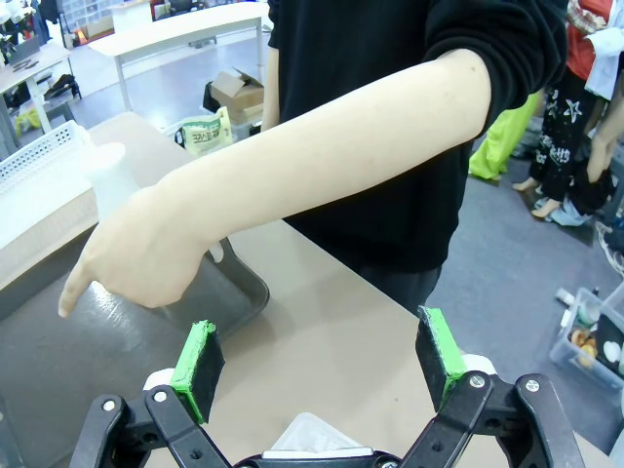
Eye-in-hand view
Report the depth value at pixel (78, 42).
It's about 4.491 meters away.
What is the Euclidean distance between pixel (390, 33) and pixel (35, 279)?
0.556 meters
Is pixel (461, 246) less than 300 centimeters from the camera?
yes
